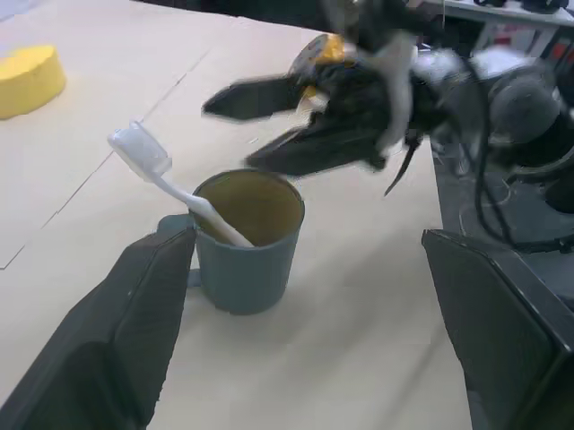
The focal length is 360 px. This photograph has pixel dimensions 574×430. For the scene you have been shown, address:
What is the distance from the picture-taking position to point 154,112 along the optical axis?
1.567ft

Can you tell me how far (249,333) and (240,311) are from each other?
0.02 meters

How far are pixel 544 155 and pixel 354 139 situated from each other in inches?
7.78

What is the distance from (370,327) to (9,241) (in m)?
0.34

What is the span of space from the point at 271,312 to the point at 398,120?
6.90 inches

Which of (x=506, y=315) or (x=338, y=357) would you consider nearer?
(x=506, y=315)

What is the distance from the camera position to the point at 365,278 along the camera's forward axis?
31.6 centimetres

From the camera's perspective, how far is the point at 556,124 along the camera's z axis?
281mm

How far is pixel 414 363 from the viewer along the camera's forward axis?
0.27 m

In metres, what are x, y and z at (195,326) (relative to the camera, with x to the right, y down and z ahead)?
(-0.071, 0.086, 0.274)

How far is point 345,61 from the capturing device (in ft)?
0.74

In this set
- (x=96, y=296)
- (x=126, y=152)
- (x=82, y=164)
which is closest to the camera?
(x=96, y=296)

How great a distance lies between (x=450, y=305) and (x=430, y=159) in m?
0.39

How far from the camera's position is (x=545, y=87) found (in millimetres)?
268

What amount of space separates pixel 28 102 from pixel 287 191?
0.43 metres

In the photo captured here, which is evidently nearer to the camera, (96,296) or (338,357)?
(96,296)

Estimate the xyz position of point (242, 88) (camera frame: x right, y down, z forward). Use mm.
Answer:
(-29, -86, 234)

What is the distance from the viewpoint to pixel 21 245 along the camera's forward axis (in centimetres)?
32.3

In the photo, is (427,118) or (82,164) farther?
(82,164)

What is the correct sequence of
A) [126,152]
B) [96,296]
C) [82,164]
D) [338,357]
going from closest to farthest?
[96,296]
[126,152]
[338,357]
[82,164]

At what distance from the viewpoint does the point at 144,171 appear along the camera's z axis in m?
0.21

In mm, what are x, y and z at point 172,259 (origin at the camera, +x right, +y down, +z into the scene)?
(-26, 10, 81)

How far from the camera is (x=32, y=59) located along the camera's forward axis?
47.5cm
